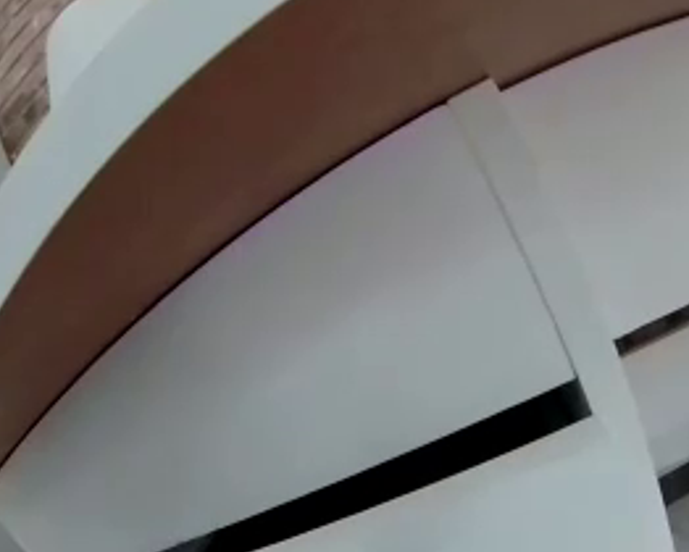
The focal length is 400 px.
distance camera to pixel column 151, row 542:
143 millimeters
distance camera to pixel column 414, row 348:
102 millimeters
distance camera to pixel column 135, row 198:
59 millimeters
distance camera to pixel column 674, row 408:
427 millimeters
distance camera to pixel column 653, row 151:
86 millimeters
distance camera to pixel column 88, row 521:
152 millimeters
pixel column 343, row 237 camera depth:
102 millimeters
